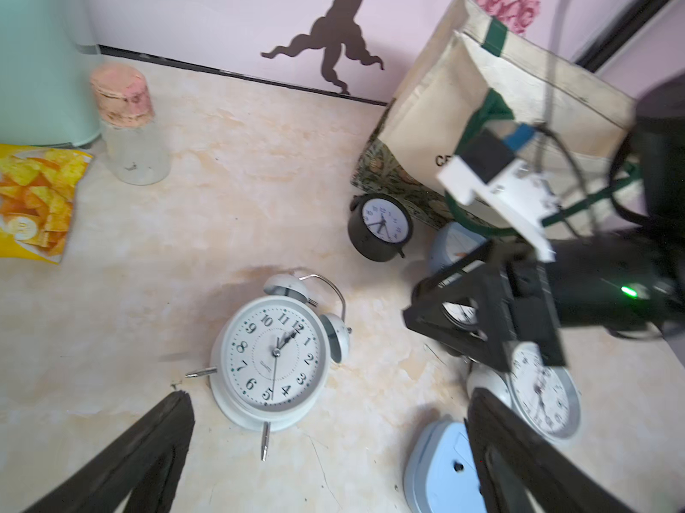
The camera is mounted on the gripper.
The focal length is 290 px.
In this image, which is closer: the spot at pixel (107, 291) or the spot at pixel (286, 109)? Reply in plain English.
the spot at pixel (107, 291)

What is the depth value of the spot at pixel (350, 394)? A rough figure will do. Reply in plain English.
Close to 0.32 metres.

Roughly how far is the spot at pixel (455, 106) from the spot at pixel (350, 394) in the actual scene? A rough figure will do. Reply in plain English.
Estimated: 0.32 metres.

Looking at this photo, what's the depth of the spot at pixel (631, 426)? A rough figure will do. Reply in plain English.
Looks like 0.45 metres.

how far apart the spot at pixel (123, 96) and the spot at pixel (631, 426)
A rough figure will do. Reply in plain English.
Approximately 0.74 metres.

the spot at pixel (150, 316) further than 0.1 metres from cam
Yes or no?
yes

